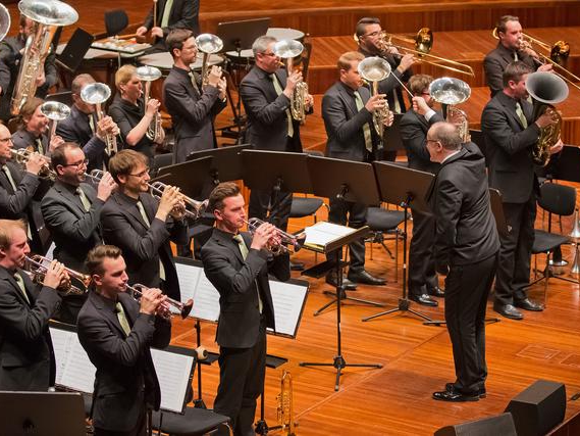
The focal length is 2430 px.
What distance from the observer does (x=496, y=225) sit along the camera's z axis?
14.1 metres

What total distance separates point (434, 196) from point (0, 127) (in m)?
2.32

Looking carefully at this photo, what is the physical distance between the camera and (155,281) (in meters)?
12.2

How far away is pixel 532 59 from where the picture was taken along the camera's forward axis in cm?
1785

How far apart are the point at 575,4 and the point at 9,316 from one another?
1547 cm

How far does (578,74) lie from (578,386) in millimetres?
10333

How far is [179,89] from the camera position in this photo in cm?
1584

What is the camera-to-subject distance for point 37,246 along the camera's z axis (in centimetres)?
1353

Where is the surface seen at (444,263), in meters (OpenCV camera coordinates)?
(0.82, 0.24, 12.79)

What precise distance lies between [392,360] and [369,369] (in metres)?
0.26

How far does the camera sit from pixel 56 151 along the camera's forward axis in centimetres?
1210

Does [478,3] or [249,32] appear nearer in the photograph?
[249,32]

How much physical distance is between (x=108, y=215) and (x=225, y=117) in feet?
32.5

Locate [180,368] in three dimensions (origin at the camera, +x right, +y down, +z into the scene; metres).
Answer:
(-0.47, 0.64, 10.38)

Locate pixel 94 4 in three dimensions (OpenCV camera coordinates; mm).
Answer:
(-2021, -2200, 25102)

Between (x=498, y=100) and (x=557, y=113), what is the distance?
16.7 inches

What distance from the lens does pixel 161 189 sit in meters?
13.0

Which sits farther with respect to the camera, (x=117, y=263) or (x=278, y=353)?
(x=278, y=353)

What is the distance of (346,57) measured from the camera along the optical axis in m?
15.8

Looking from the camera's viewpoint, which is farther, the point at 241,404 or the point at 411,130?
the point at 411,130

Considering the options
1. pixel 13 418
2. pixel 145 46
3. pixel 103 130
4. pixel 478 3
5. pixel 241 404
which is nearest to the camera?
pixel 13 418

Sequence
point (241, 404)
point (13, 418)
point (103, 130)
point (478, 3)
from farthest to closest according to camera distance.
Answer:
point (478, 3) > point (103, 130) > point (241, 404) > point (13, 418)

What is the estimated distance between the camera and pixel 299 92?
52.9ft
